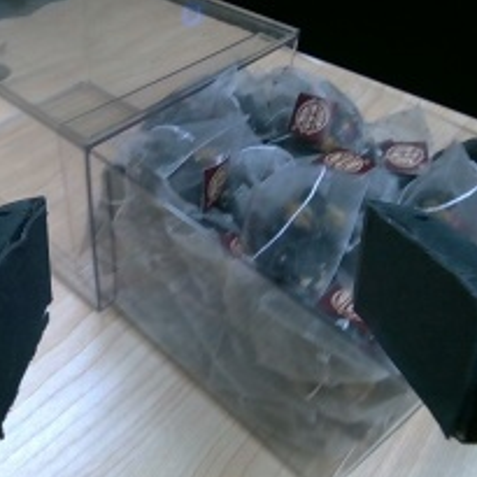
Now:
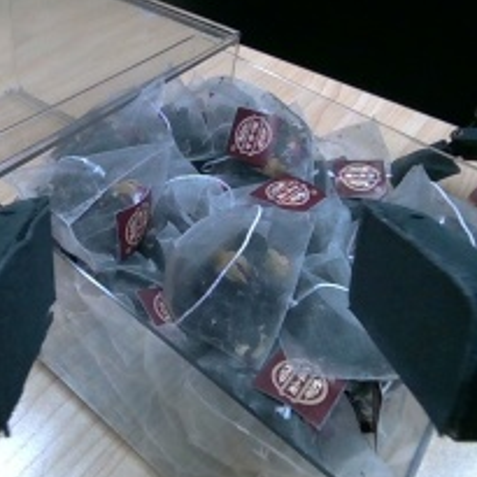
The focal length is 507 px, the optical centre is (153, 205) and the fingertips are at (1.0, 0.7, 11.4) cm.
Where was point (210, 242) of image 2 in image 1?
[279, 195]
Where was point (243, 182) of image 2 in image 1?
[303, 154]
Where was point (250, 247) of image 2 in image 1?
[313, 200]
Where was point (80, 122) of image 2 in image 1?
[164, 101]
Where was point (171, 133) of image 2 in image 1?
[241, 113]
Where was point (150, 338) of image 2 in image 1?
[232, 267]
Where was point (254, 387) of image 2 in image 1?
[317, 307]
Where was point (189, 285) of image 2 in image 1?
[262, 229]
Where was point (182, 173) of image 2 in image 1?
[253, 145]
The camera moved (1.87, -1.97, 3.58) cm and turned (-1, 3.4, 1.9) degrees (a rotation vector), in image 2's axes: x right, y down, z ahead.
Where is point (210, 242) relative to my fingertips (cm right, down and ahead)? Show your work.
Same point in image 1: (279, 195)
Lens distortion: small
Corrected for the turn = (279, 195) rotated by (1, -3.4, -1.9) degrees = (247, 183)
Shift in y = 183 − 242 = -59 px
Pixels from centre = 183 − 205 = -22 px
Depth = (focal length × move down − pixels from centre × move ahead) / shift = (507 × (-1.97) − (-22) × 3.58) / (-59) = (-998.79 − (-78.76)) / (-59) = -920.03 / (-59) = 15.6 cm
Right of the camera = (x − centre x) × depth / focal length = (210 − 153) × 15.6 / 507 = 1.8 cm
Down from the camera = (y − centre y) × depth / focal length = (242 − 205) × 15.6 / 507 = 1.1 cm
From the fingertips = (right, down, depth) − fingertips = (1.8, 1.1, 15.6) − (1.0, 0.7, 11.4) = (0.8, 0.4, 4.2) cm
Would the fingertips close on that exact spot? no
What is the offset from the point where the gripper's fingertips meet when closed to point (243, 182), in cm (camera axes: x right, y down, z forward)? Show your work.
Same point in image 1: (303, 154)
Lens distortion: small
Corrected for the turn = (303, 154) rotated by (1, -3.4, -1.9) degrees = (269, 142)
Shift in y = 142 − 182 = -40 px
Pixels from centre = 142 − 205 = -63 px
Depth = (focal length × move down − pixels from centre × move ahead) / shift = (507 × (-1.97) − (-63) × 3.58) / (-40) = (-998.79 − (-225.54)) / (-40) = -773.25 / (-40) = 19.3 cm
Right of the camera = (x − centre x) × depth / focal length = (243 − 153) × 19.3 / 507 = 3.4 cm
Down from the camera = (y − centre y) × depth / focal length = (182 − 205) × 19.3 / 507 = -0.9 cm
From the fingertips = (right, down, depth) − fingertips = (3.4, -0.9, 19.3) − (1.0, 0.7, 11.4) = (2.4, -1.6, 7.9) cm
Would the fingertips close on that exact spot? no
